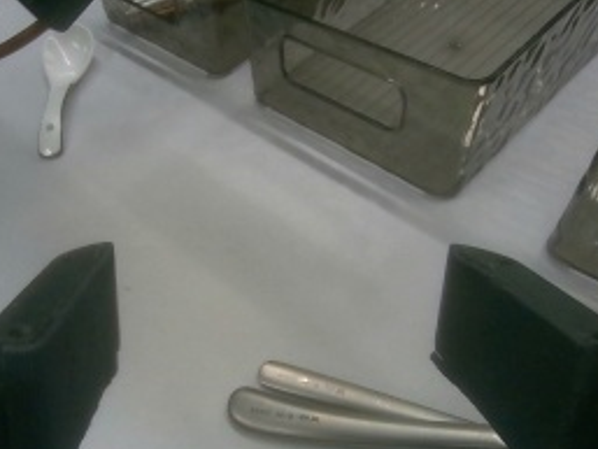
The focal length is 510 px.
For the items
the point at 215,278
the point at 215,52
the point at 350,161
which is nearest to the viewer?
the point at 215,278

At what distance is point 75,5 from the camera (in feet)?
0.730

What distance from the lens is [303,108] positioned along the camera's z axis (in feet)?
1.035

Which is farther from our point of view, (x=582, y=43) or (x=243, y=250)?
(x=582, y=43)

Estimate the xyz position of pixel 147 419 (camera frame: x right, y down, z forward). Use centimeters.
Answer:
(-6.6, 8.6, 21.3)

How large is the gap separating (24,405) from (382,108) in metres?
0.258

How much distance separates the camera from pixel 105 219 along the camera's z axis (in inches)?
11.28

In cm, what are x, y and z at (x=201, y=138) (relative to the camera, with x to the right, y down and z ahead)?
(-6.4, -5.6, 32.8)

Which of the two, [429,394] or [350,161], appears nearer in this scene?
[429,394]

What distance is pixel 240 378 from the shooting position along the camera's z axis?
225 mm

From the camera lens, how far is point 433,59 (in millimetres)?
365

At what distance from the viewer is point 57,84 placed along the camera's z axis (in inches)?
14.21

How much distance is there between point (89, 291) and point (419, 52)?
0.341 meters

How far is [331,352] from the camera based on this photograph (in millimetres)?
232

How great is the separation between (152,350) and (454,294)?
175 millimetres

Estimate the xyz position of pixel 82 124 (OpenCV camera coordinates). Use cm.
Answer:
(-15.2, -7.1, 34.2)

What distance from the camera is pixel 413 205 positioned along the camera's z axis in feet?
0.937

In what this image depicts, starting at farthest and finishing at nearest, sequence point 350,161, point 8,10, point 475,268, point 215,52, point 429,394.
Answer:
1. point 8,10
2. point 215,52
3. point 350,161
4. point 429,394
5. point 475,268

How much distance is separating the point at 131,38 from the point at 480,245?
1.033ft

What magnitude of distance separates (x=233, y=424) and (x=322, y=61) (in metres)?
0.196

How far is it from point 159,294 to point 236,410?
0.076m

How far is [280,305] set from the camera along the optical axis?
9.76 inches
